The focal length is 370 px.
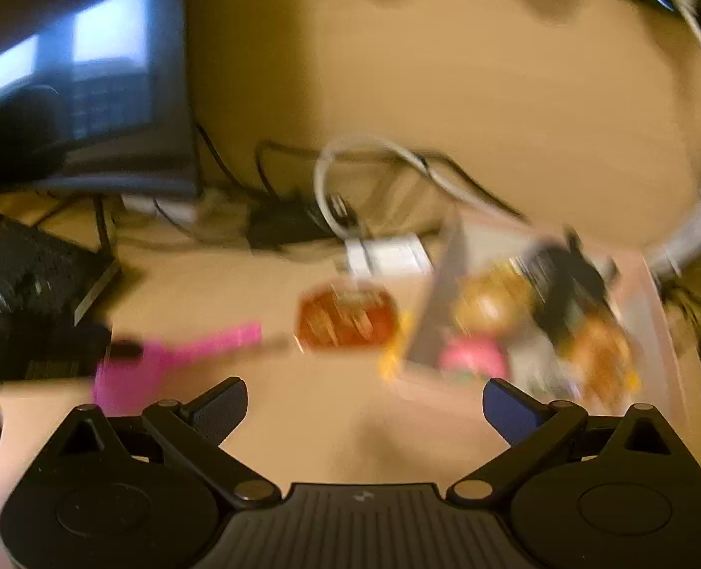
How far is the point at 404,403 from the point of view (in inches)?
9.97

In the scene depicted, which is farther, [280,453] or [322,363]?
[322,363]

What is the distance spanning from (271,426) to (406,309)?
0.527ft

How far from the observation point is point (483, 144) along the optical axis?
327mm

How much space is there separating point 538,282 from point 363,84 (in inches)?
9.60

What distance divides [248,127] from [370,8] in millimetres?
197

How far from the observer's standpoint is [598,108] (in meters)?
0.256

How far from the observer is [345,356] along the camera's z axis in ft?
1.020

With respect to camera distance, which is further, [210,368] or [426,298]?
[210,368]

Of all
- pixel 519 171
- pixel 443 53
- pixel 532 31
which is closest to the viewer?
pixel 532 31

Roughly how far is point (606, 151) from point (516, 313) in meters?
0.194

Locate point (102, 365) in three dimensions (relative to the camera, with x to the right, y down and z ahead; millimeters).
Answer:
(-195, 61, 240)

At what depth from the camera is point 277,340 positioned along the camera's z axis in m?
0.327

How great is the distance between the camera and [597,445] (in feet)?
0.246

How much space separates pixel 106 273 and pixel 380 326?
1.031ft

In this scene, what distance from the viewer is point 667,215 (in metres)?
0.279

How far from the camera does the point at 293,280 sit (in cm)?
38.3

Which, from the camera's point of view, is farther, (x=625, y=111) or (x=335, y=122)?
(x=335, y=122)

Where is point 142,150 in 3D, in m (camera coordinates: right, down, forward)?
(-0.199, -0.129, 0.300)

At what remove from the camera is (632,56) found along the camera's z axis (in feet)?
0.686

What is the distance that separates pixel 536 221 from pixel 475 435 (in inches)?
9.14

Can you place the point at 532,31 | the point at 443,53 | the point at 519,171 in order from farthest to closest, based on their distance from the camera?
the point at 519,171
the point at 443,53
the point at 532,31

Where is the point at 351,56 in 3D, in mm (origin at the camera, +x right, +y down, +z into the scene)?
(0, -220, 312)
